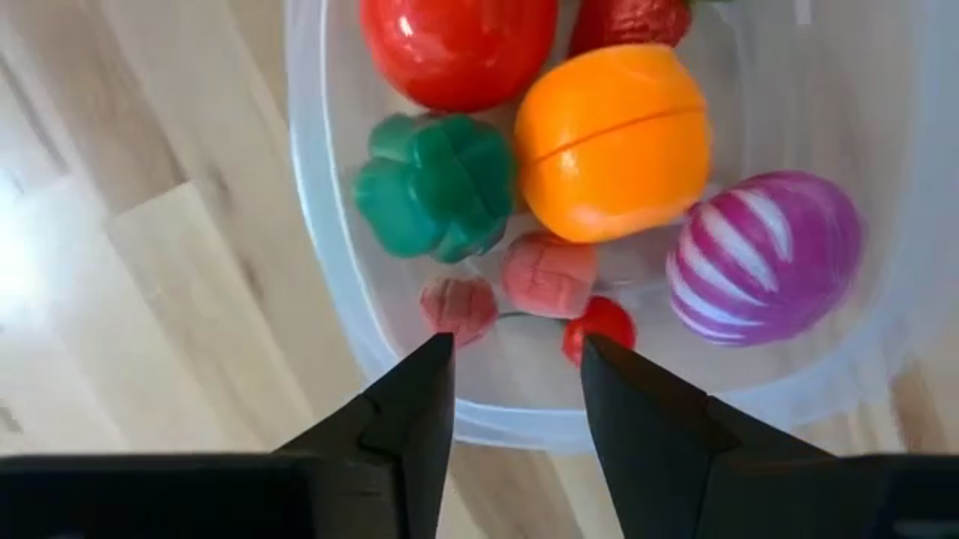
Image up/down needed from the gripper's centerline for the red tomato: Up.
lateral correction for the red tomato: Left.
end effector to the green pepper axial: 1 inch.
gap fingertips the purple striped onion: 3 inches.
